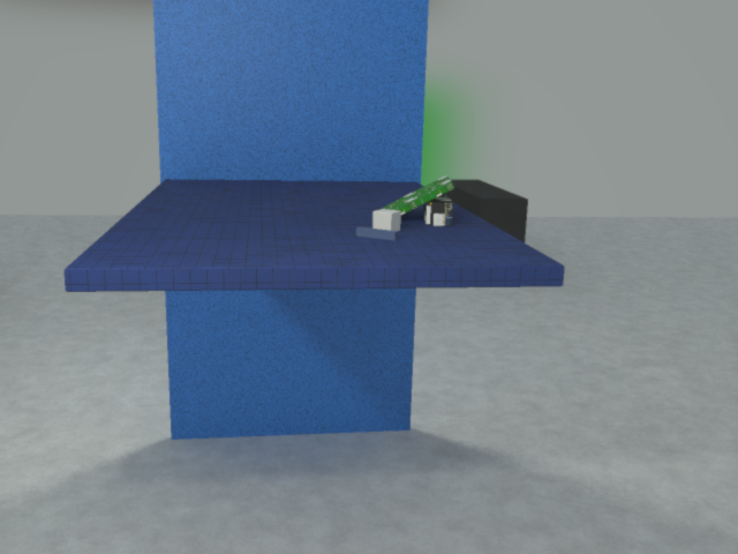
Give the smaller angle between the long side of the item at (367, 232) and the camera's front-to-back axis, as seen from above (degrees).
64 degrees
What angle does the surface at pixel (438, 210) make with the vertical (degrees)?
0 degrees
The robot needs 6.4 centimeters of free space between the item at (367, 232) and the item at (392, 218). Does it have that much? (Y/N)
N
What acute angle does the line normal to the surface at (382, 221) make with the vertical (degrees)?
90 degrees
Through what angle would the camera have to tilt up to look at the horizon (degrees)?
14 degrees
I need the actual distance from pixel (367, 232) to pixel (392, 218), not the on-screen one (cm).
5.8 centimeters
